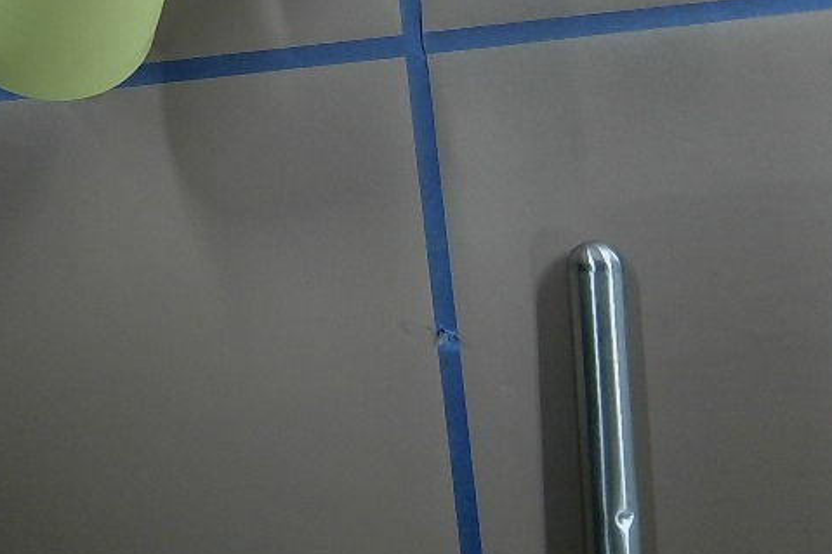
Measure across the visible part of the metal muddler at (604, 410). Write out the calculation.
Real size: about 2.2 cm
Edge pixels: (580, 412), (632, 409)
Size in pixels = sqrt((632 - 580)^2 + (412 - 409)^2) = 52 px
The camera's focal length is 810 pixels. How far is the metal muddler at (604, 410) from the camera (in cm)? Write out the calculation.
Depth = focal length * real size / size in pixels = 810 * 2.2 / 52 = 34.3 cm
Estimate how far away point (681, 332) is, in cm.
37.0
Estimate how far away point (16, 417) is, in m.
0.361
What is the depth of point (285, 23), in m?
0.362
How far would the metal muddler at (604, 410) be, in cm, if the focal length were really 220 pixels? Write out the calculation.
Depth = focal length * real size / size in pixels = 220 * 2.2 / 52 = 9.3 cm
